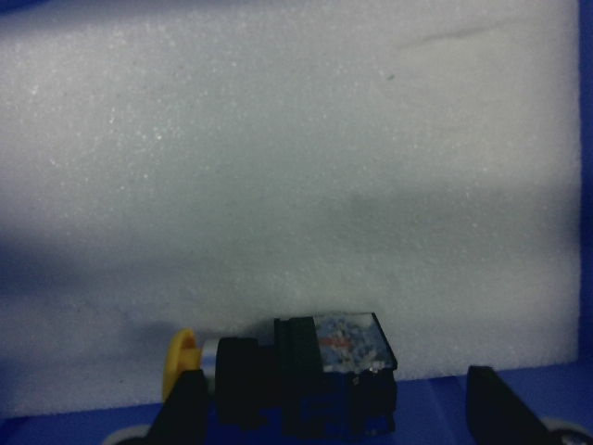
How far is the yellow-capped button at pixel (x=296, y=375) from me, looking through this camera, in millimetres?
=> About 139 millimetres.
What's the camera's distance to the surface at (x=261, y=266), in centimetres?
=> About 16.9 centimetres from the camera.
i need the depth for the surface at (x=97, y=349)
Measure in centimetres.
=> It's about 18.0 centimetres away.
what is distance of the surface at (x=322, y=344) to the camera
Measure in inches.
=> Approximately 5.9 inches.
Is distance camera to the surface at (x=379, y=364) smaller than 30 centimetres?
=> yes
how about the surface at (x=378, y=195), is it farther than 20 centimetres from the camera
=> no
